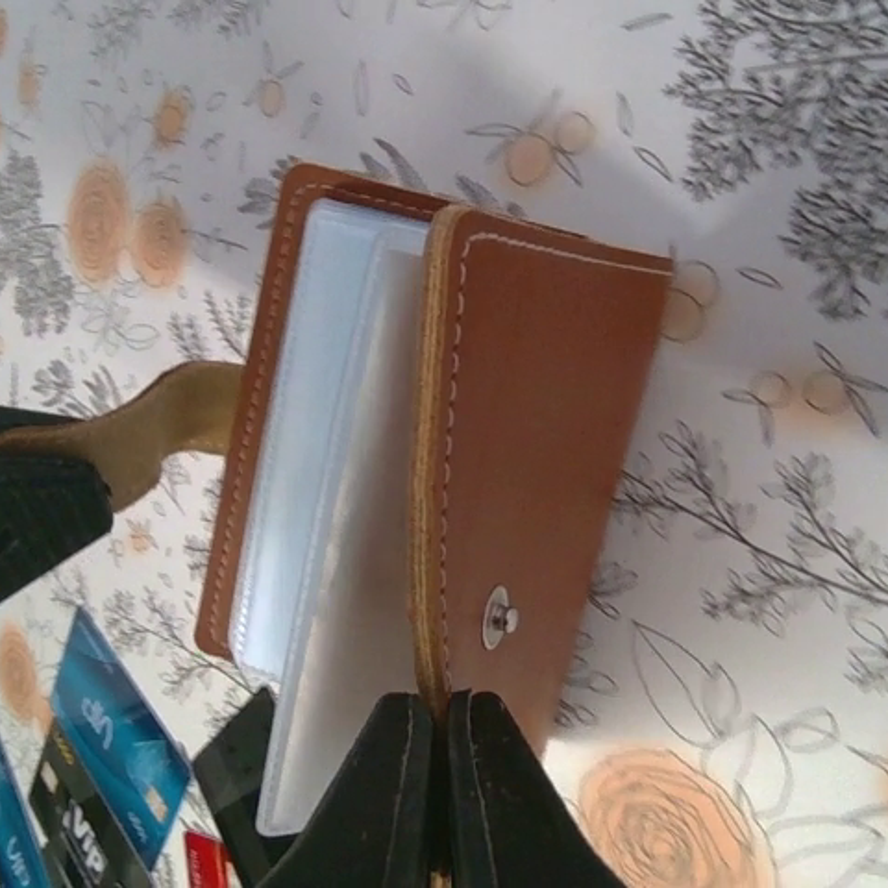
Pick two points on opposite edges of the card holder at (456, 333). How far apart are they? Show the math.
Real span ≈ 7.2 cm
Edges: (222, 481), (589, 576)
Apparent span = sqrt((589 - 222)^2 + (576 - 481)^2) = 379 px
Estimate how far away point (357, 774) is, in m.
0.07
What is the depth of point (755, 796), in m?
0.14
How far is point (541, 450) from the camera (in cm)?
12.7
